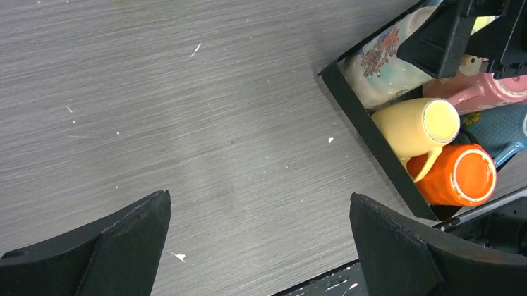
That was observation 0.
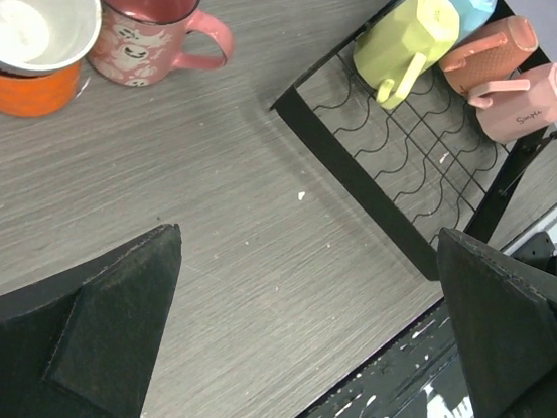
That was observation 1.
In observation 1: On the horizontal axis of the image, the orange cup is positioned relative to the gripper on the left.
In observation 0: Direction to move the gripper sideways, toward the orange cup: right.
